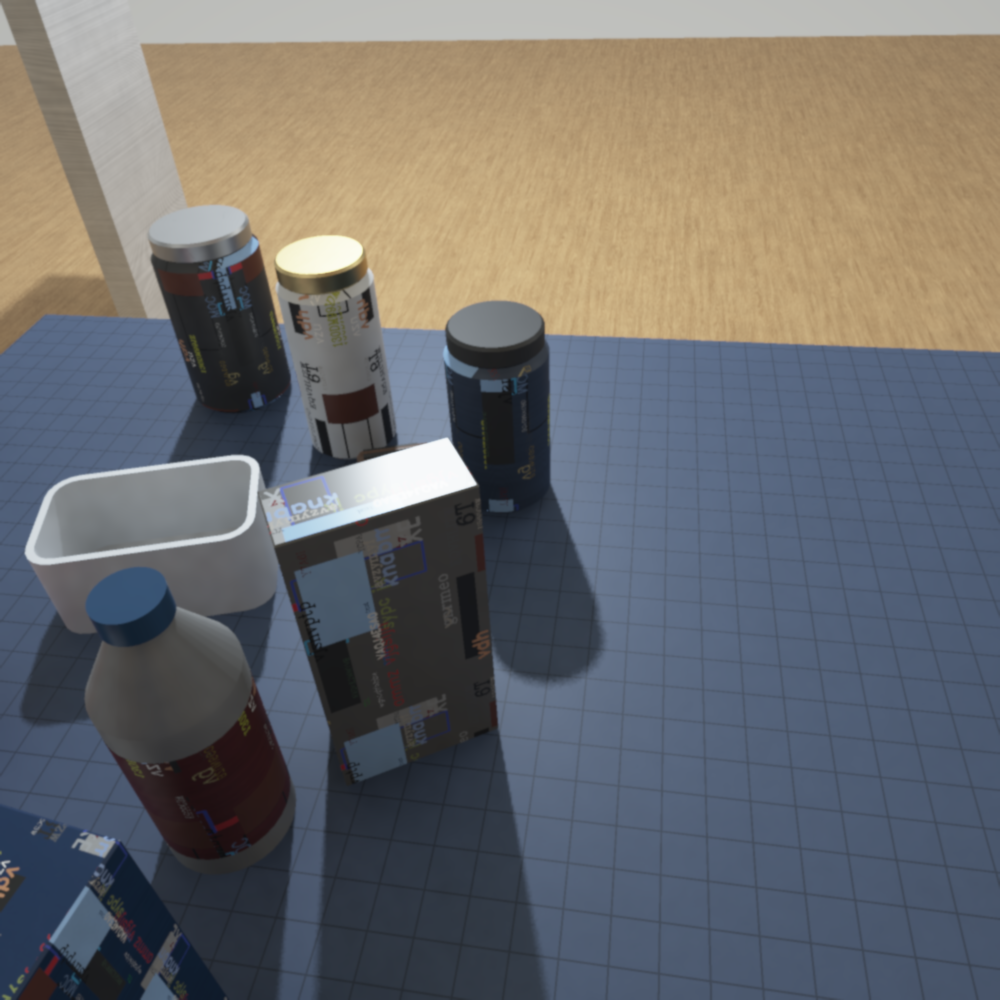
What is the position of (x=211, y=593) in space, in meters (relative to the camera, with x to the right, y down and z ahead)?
(-0.177, 0.057, 0.524)

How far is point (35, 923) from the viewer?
0.204 metres

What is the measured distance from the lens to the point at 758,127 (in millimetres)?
3209

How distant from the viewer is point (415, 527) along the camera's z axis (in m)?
0.351

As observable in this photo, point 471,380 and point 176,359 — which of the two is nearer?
point 471,380

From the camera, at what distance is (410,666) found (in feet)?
1.324

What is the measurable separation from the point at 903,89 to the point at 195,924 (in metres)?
4.008

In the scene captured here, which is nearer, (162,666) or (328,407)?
(162,666)

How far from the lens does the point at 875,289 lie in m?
2.238

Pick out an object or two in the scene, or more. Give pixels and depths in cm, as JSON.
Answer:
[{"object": "bottle", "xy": [186, 725], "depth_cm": 33.9}, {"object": "box", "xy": [390, 603], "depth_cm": 37.3}]

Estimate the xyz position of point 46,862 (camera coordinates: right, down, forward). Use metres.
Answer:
(-0.114, 0.091, 0.215)

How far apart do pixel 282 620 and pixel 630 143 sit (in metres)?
3.018

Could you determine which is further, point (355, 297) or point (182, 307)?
point (182, 307)

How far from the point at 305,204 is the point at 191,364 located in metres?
2.375

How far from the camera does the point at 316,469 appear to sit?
64.3cm

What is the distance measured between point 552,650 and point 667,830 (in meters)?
0.124

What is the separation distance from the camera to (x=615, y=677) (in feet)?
1.597

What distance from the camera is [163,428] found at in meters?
0.692
